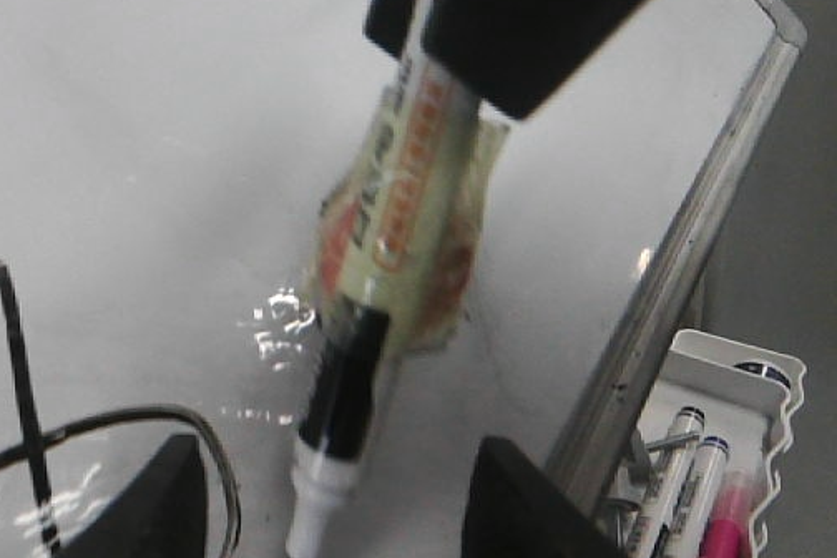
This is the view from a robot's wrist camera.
Looking down the gripper's axis, how far ahead of the tips is the marker at (651,527) (meters)? Tell me briefly.
About 0.236 m, forward only.

how far left or right do the fingers have to go to be in line with the marker at (651,527)
(in meters) Answer in a sentence.
It's 0.159 m right.

